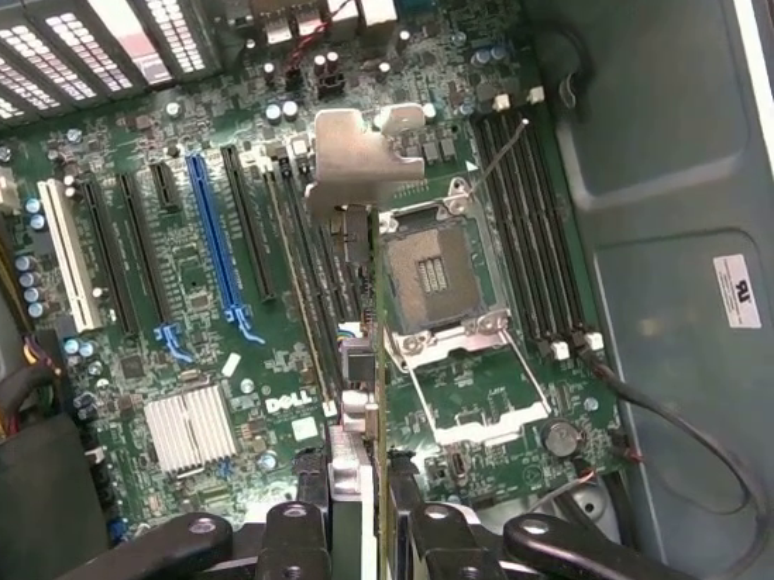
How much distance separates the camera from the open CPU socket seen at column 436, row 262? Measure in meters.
0.323

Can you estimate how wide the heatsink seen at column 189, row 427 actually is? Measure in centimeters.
4.3

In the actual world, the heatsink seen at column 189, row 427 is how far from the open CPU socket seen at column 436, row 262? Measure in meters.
0.170

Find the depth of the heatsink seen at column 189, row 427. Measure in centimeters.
31.5

